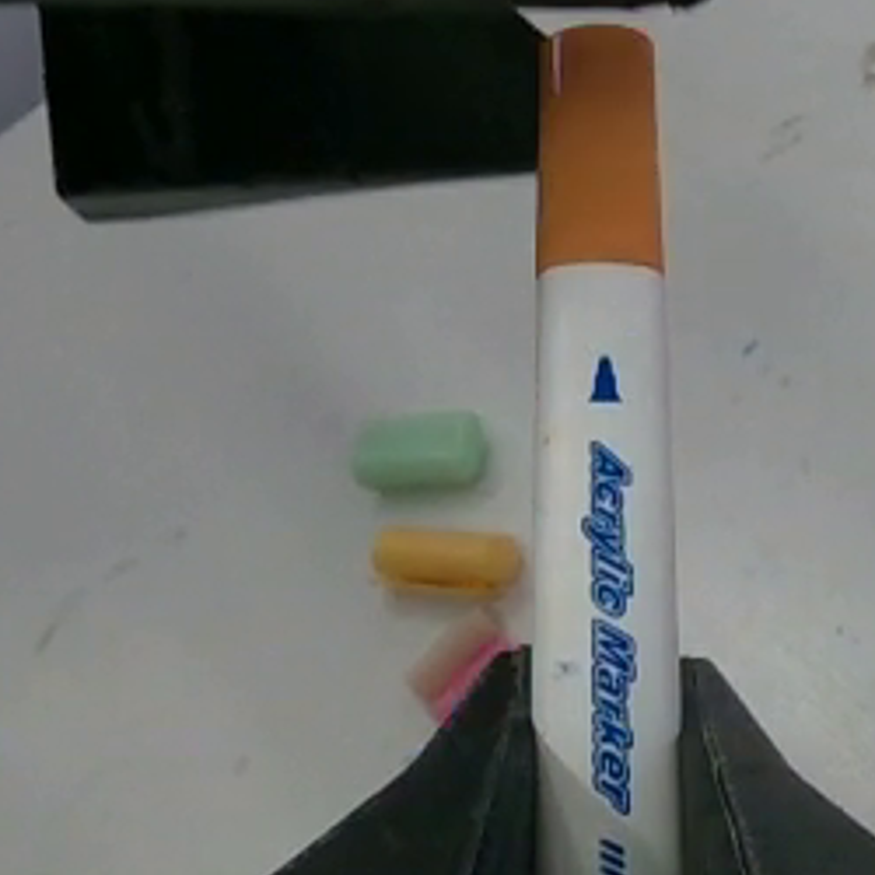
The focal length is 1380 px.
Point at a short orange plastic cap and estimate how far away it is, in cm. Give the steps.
Location: (600, 145)
Edge pixels: (540, 151), (656, 147)
Size in pixels = sqrt((656 - 540)^2 + (151 - 147)^2) = 116 px
Real size ≈ 1.1 cm
Depth = focal length * real size / size in pixels = 1380 * 1.1 / 116 = 13.1 cm
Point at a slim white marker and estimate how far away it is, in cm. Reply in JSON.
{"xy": [603, 764], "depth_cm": 11.3}
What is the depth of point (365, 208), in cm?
52.1
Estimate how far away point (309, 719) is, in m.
0.411
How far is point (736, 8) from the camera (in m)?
0.522
